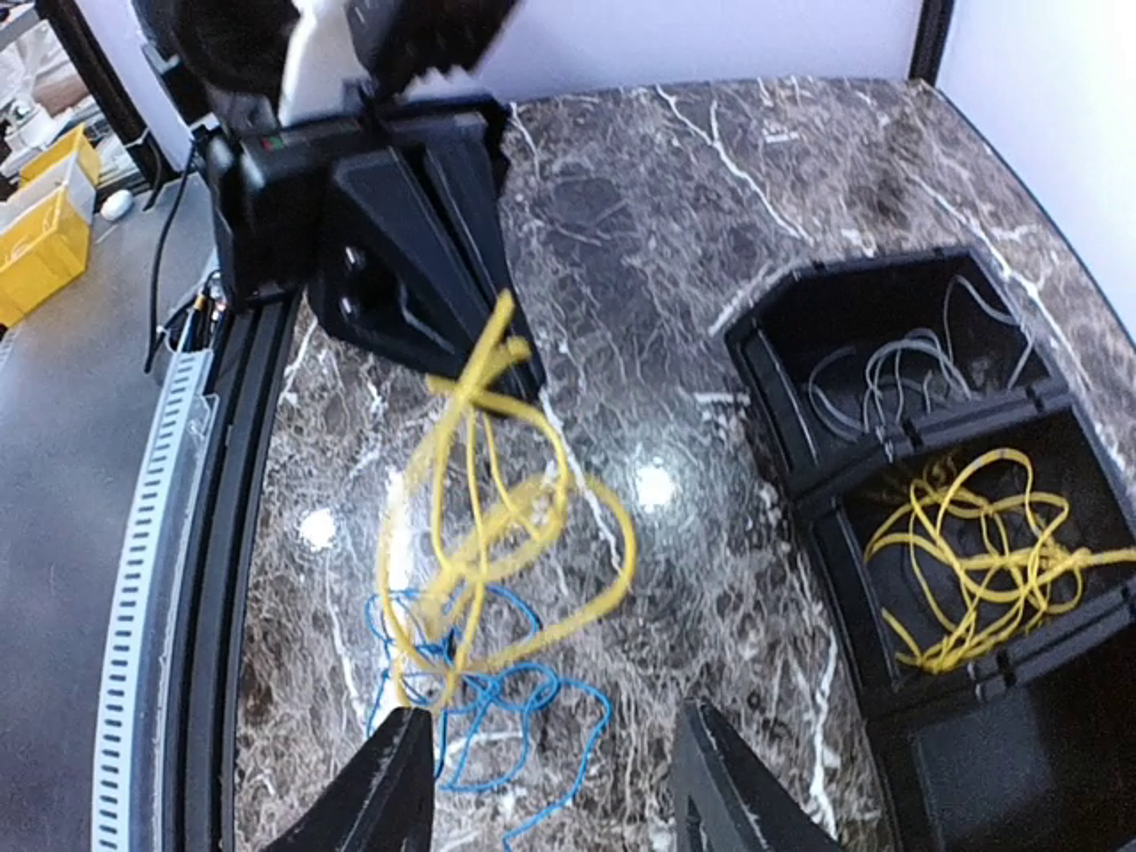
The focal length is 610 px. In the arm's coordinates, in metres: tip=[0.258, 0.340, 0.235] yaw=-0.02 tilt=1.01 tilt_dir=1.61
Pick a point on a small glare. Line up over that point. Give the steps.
Small glare: pixel (316, 531)
Where the gripper would land: (597, 758)
Gap right in the picture: about -0.175 m
Gap up in the picture: about 0.135 m
Picture right, in the arm's axes = (cos(yaw), sin(yaw)) = (cos(-0.02), sin(-0.02)) = (1.000, -0.020)
Picture up, in the arm's axes = (-sin(yaw), cos(yaw)) = (0.020, 1.000)
Move = gap right * picture right + gap up * picture up = -0.175 * (1.000, -0.020) + 0.135 * (0.020, 1.000) = (-0.172, 0.139) m
Goal = tip + move = (0.258, 0.340) + (-0.172, 0.139) = (0.086, 0.479) m
Length of the move = sqrt((-0.172)^2 + 0.139^2) = 0.221 m
Lined up to begin with (within 0.02 m)? 0.221 >= 0.02, so no
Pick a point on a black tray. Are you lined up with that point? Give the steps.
Black tray: pixel (854, 306)
Where the gripper would land: (597, 758)
Gap right in the picture: about 0.177 m
Gap up in the picture: about 0.244 m
Picture right, in the arm's axes = (cos(yaw), sin(yaw)) = (cos(-0.02), sin(-0.02)) = (1.000, -0.020)
Picture up, in the arm's axes = (-sin(yaw), cos(yaw)) = (0.020, 1.000)
Move = gap right * picture right + gap up * picture up = 0.177 * (1.000, -0.020) + 0.244 * (0.020, 1.000) = (0.182, 0.240) m
Goal = tip + move = (0.258, 0.340) + (0.182, 0.240) = (0.440, 0.580) m
Length of the move = sqrt(0.182^2 + 0.240^2) = 0.301 m
Lined up (within 0.02 m)? 0.301 >= 0.02, so no
